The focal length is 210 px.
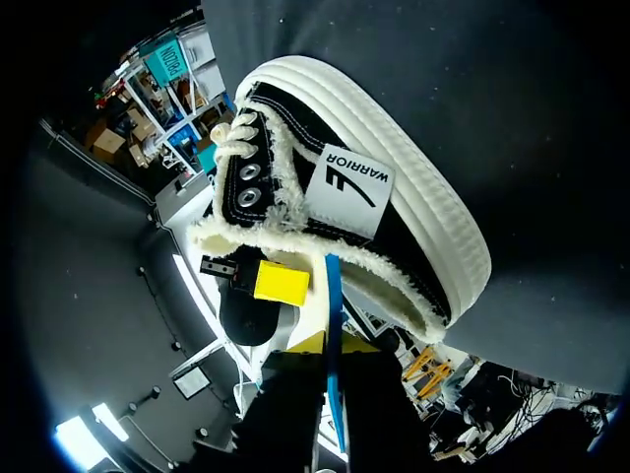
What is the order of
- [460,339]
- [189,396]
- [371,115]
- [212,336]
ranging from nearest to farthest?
1. [371,115]
2. [460,339]
3. [189,396]
4. [212,336]

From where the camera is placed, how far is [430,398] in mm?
2161

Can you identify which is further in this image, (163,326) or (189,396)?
(163,326)

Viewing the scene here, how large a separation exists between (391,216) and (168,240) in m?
3.96

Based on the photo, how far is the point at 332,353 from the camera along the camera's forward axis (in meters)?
0.09

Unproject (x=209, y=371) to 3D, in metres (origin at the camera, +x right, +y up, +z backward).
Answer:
(-1.931, -1.937, -2.528)

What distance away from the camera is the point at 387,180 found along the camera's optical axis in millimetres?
90

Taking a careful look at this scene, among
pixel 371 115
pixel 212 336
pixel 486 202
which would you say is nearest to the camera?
pixel 486 202

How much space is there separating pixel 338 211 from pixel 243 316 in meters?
0.17

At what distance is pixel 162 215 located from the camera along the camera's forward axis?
2807 millimetres

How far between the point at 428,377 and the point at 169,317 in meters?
4.32

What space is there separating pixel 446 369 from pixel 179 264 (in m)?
4.52

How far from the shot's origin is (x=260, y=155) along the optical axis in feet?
0.35

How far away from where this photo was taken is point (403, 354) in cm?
334.5

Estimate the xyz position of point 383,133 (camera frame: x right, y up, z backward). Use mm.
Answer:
(29, 62, -93)

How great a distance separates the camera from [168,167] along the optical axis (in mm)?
2341

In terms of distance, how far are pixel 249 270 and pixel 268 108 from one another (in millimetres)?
153

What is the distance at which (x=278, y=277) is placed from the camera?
127mm

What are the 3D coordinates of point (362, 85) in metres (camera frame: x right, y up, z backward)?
(0.020, 0.096, -0.090)

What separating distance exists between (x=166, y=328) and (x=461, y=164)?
367.1cm

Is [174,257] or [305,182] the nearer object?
[305,182]

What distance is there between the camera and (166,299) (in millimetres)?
2616

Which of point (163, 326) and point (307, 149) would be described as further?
point (163, 326)
